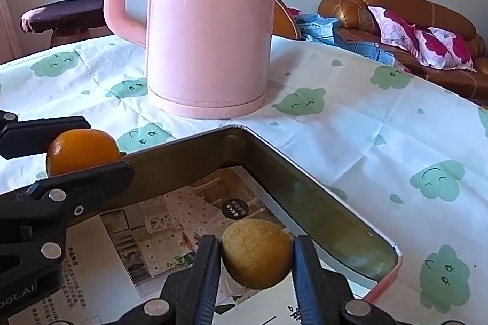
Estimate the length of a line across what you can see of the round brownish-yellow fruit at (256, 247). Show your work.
Physical size ≈ 2.5 cm
Edges: (255, 219), (259, 289)
Apparent size = √((259 − 255)² + (289 − 219)²) = 70 px
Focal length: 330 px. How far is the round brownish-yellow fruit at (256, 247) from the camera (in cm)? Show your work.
Distance = focal length × physical size ÷ apparent size = 330 × 2.5 ÷ 70 = 11.8 cm
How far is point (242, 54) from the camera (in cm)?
30.5
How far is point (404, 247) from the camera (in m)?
0.21
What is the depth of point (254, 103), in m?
0.35
